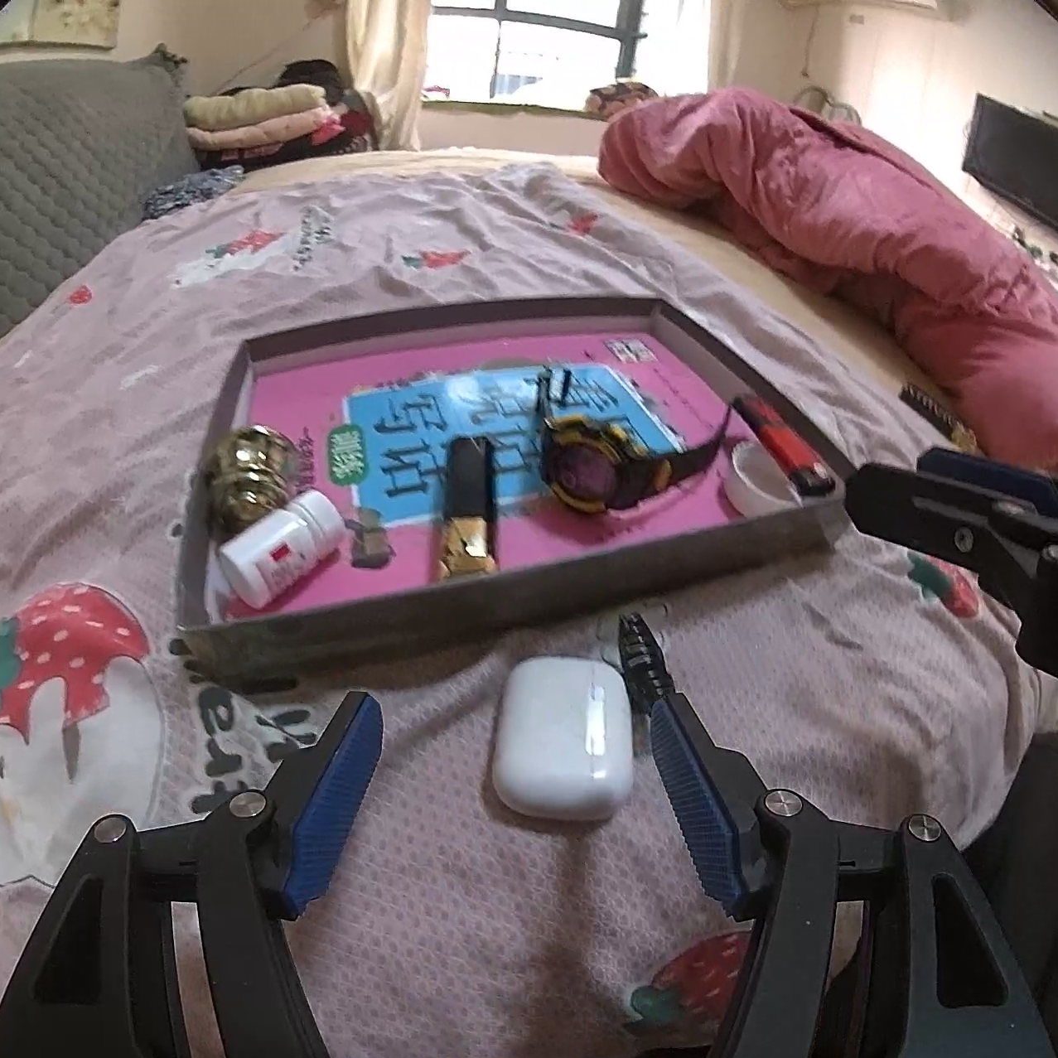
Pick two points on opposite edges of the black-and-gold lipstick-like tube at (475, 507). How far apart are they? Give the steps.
Actual size ≈ 1.9 cm
Opposite edges: (444, 507), (495, 507)
Size in the image = 495 - 444 = 51 px
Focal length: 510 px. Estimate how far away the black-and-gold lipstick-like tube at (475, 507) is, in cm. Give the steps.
Depth = focal length × actual size / size in the image = 510 × 1.9 / 51 = 19.0 cm
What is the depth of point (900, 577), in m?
0.221
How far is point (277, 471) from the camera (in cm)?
18.9
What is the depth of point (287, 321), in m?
0.350
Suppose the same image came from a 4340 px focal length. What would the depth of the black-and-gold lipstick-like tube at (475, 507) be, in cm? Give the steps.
Depth = focal length × actual size / size in the image = 4340 × 1.9 / 51 = 161.7 cm
